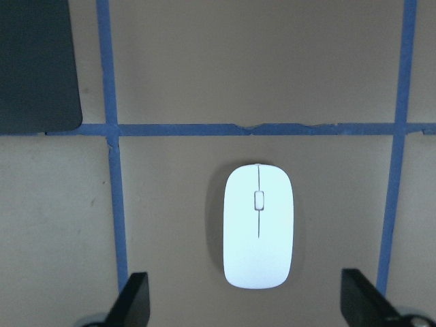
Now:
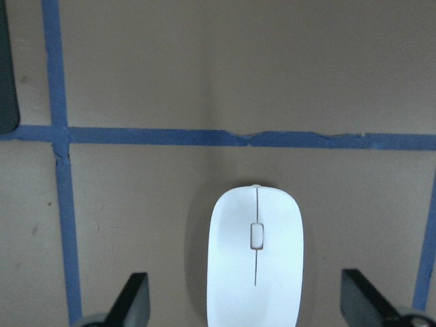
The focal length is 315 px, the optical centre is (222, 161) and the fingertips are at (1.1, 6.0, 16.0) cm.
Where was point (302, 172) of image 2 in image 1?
[292, 153]
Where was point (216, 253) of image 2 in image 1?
[229, 216]
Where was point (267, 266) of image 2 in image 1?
[267, 223]
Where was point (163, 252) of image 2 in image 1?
[189, 217]
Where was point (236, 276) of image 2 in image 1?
[244, 231]
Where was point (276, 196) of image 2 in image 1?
[272, 171]
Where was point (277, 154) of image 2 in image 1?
[273, 141]
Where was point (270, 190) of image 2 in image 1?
[268, 167]
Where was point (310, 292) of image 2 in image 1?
[301, 246]
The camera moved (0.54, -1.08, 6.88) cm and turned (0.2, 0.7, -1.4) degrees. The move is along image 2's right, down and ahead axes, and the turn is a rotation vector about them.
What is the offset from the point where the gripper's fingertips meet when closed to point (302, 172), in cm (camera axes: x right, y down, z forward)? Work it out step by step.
In image 1: (292, 153)
Lens distortion: small
Corrected for the turn = (292, 153) rotated by (-0.2, -0.7, 1.4) degrees = (288, 156)
Disparity in y = 156 − 172 = -16 px
Pixels from centre = 156 − 161 = -5 px
Depth = (focal length × move down − pixels from centre × move ahead) ÷ disparity = (315 × (-1.08) − (-5) × 6.88) ÷ (-16) = (-340.2 − (-34.4)) ÷ (-16) = -305.8 ÷ (-16) = 19.1 cm
Right of the camera = (x − centre x) × depth ÷ focal length = (302 − 222) × 19.1 ÷ 315 = 4.9 cm
Down from the camera = (y − centre y) × depth ÷ focal length = (172 − 161) × 19.1 ÷ 315 = 0.7 cm
Offset = (right, down, depth) − fingertips = (4.9, 0.7, 19.1) − (1.1, 6.0, 16.0) = (3.8, -5.3, 3.1) cm
Would the fingertips close on that exact spot? no
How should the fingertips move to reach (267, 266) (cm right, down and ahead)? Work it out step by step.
In image 1: (267, 223)
Lens distortion: small
Corrected for the turn = (267, 223) rotated by (-0.2, -0.7, 1.4) degrees = (262, 225)
Disparity in y = 225 − 266 = -41 px
Pixels from centre = 225 − 161 = 64 px
Depth = (focal length × move down − pixels from centre × move ahead) ÷ disparity = (315 × (-1.08) − 64 × 6.88) ÷ (-41) = (-340.2 − 440.32) ÷ (-41) = -780.52 ÷ (-41) = 19.0 cm
Right of the camera = (x − centre x) × depth ÷ focal length = (267 − 222) × 19.0 ÷ 315 = 2.7 cm
Down from the camera = (y − centre y) × depth ÷ focal length = (266 − 161) × 19.0 ÷ 315 = 6.3 cm
Offset = (right, down, depth) − fingertips = (2.7, 6.3, 19.0) − (1.1, 6.0, 16.0) = (1.6, 0.3, 3.0) cm
Would the fingertips close on that exact spot? no
